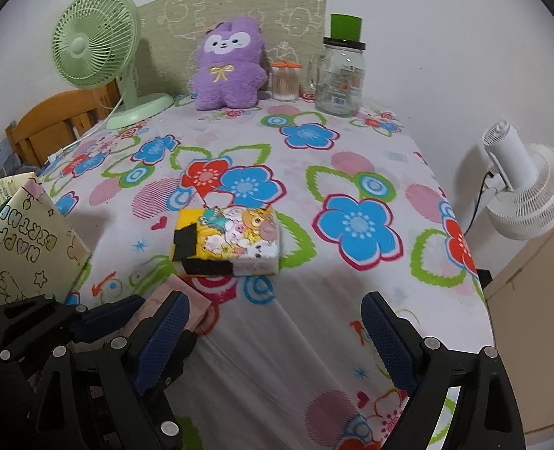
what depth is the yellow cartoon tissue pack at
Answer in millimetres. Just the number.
152

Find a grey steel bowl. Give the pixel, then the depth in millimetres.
not in the image

